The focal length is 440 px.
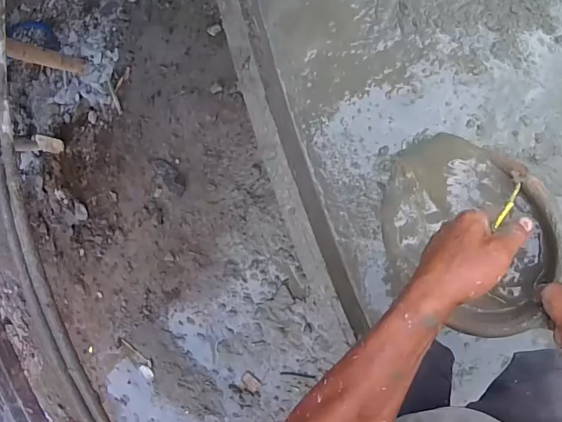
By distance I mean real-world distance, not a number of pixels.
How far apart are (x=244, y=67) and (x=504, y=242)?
74.1cm

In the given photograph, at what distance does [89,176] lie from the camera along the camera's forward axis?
4.893 ft

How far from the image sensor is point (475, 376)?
37.41 inches

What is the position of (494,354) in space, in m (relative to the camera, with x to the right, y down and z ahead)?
(0.515, 0.366, 0.951)

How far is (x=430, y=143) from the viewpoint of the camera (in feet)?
2.111

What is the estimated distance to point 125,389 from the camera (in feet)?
5.165

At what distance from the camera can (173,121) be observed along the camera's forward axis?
139.5 centimetres

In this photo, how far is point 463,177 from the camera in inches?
23.73

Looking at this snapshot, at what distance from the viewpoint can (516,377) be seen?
2.059 feet

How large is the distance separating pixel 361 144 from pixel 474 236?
27.05 inches

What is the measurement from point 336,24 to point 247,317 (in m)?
0.894

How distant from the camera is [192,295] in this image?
1.420 meters

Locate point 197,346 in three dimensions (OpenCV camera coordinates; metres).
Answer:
(-0.309, 0.450, 1.436)

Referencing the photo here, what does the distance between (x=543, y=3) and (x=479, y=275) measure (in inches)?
34.08

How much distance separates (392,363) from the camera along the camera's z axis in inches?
12.42

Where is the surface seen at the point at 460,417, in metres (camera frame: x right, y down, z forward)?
(0.207, 0.260, 0.463)

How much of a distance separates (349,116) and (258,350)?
79.5 cm
